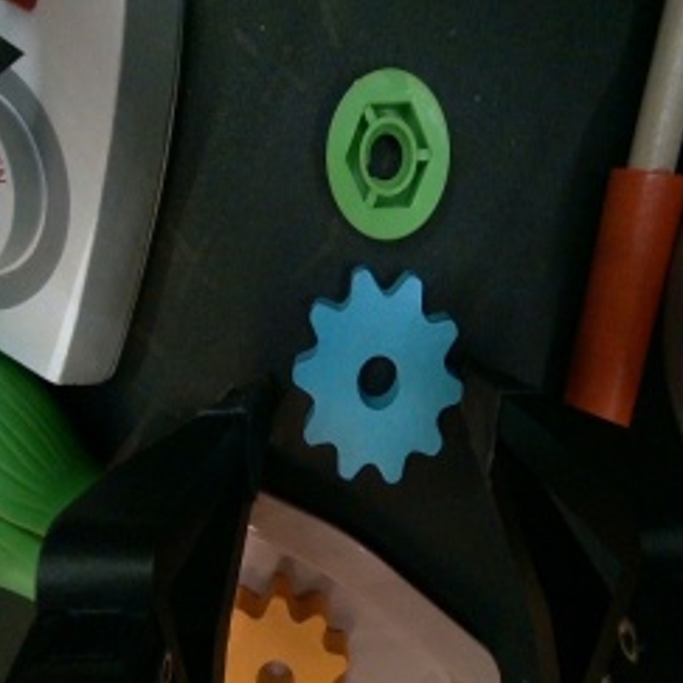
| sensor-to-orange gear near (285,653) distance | 15.1 centimeters |
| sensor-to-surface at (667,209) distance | 11.3 centimeters |
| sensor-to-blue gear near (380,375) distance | 13.8 centimeters |
